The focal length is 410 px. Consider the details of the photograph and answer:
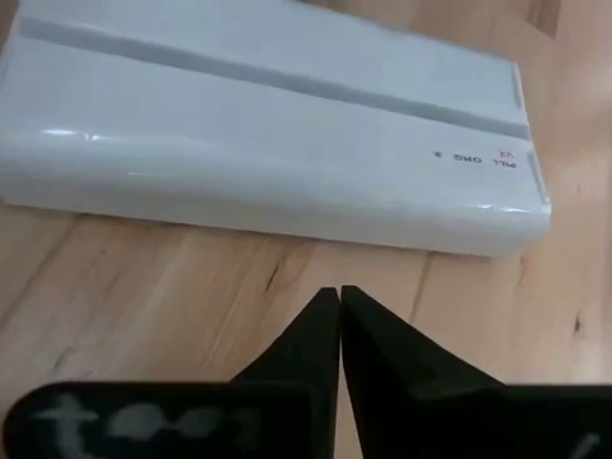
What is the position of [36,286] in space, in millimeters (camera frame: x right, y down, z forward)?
(-81, 17, 123)

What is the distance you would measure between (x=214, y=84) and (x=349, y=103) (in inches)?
1.71

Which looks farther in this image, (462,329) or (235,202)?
(462,329)

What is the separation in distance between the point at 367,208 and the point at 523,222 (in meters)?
0.06

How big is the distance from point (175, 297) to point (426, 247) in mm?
93

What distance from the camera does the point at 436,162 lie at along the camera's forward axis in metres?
0.14

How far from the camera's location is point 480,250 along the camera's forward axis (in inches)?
6.31

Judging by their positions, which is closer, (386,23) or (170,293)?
(170,293)

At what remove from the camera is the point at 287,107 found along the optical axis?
133 millimetres

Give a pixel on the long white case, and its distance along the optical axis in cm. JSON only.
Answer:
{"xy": [264, 128], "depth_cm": 12.7}

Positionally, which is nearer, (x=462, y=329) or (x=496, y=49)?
(x=462, y=329)

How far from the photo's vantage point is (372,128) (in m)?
0.14

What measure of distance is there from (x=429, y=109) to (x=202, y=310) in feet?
0.33

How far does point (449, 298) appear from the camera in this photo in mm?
164

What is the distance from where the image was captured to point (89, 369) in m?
0.12

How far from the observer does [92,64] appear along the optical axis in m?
0.12

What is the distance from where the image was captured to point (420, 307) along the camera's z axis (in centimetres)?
15.9

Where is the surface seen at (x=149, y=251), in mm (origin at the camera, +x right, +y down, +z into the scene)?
(-52, 7, 137)
